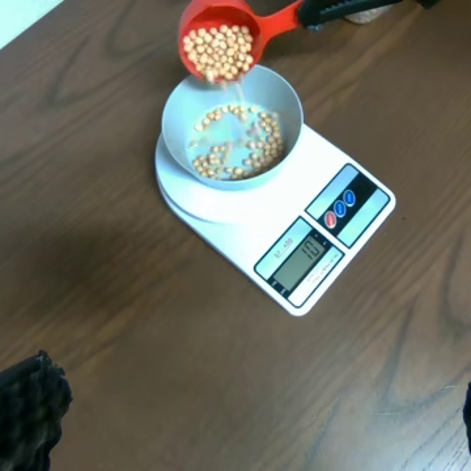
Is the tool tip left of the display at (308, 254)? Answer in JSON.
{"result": true}
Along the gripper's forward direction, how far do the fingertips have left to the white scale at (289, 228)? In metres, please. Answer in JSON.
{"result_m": 0.286}
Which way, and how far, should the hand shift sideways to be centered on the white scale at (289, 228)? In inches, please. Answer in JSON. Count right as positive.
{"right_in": 0.8}
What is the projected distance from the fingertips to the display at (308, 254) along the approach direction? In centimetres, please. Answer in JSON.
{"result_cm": 27.1}
